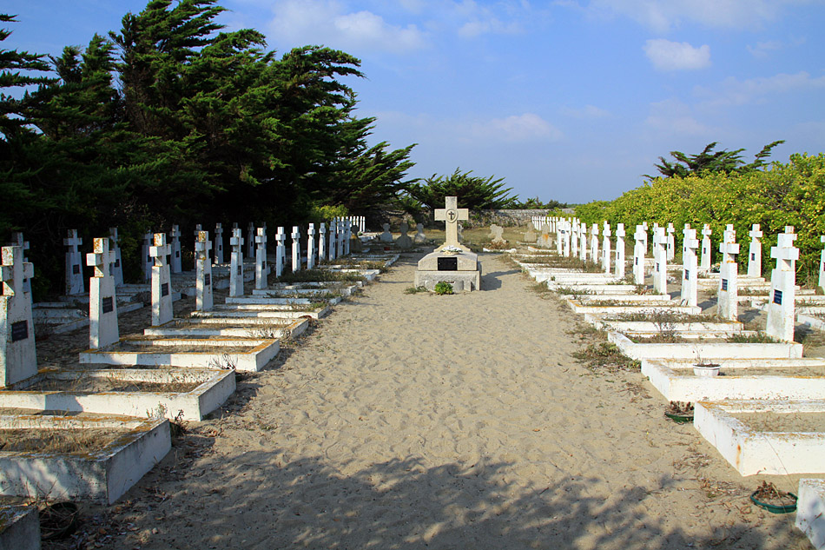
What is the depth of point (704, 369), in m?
5.844
